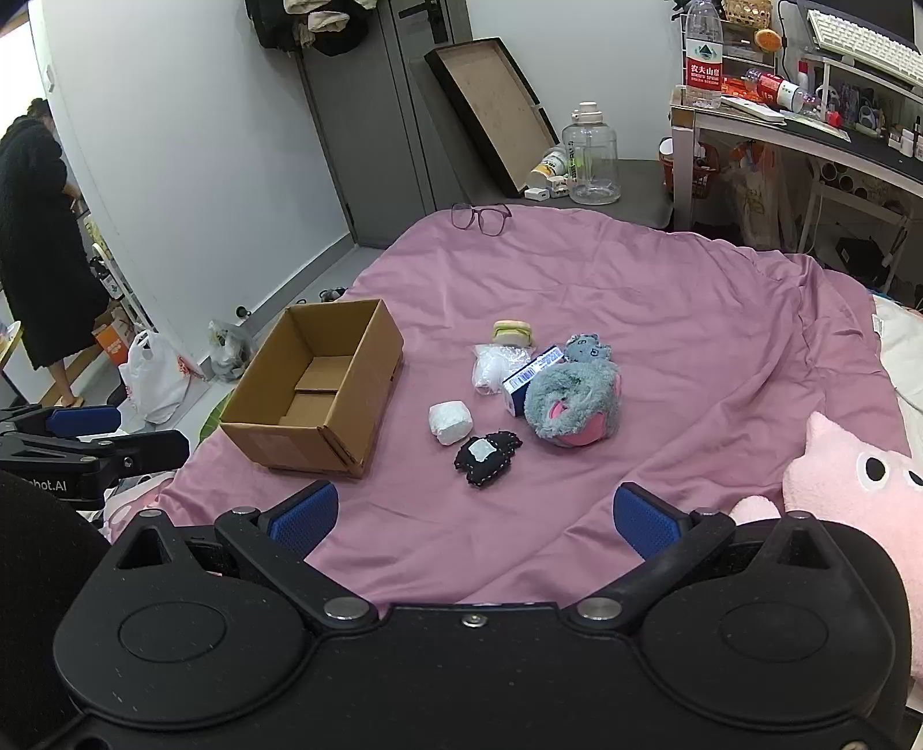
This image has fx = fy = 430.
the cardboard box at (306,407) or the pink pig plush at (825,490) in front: pink pig plush
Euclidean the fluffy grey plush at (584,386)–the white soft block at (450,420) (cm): 14.6
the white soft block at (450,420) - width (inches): 1.8
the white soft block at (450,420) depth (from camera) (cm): 45.5
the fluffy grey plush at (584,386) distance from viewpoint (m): 0.395
